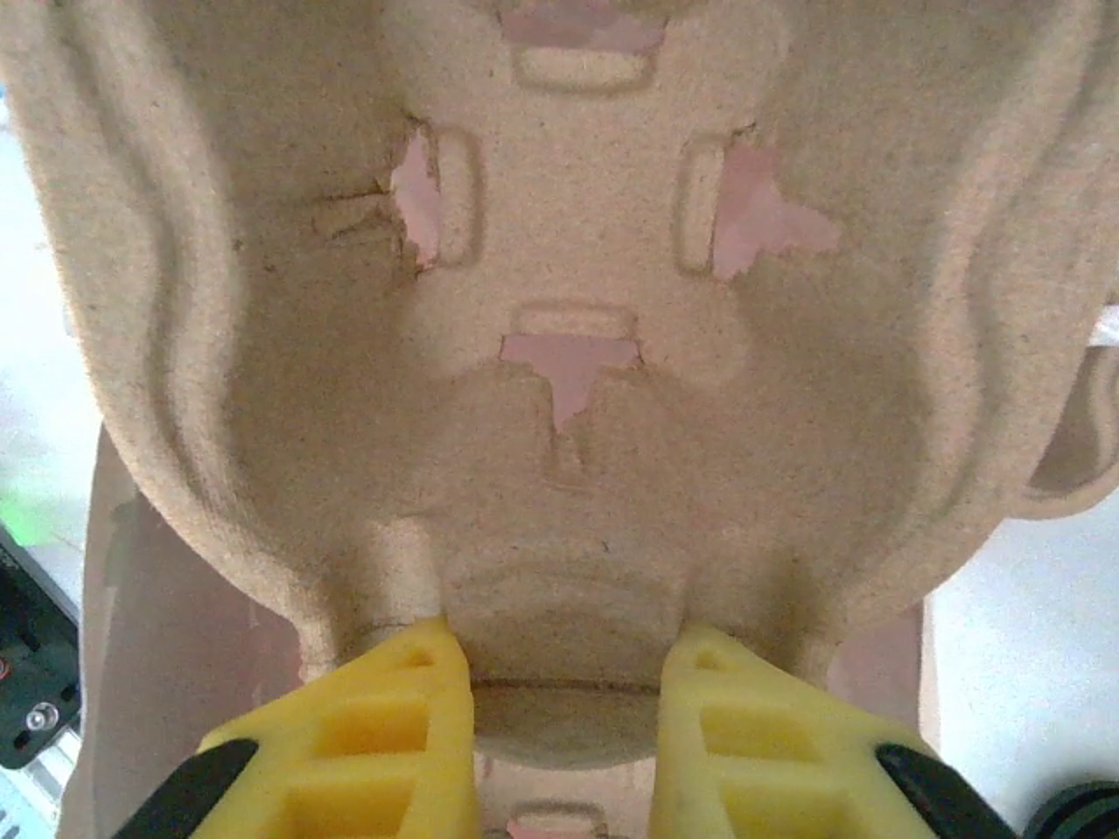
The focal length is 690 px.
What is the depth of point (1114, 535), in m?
0.324
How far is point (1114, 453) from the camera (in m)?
0.254
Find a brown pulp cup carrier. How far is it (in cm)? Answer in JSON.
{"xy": [560, 263], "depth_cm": 11.0}
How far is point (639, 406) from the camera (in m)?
0.106
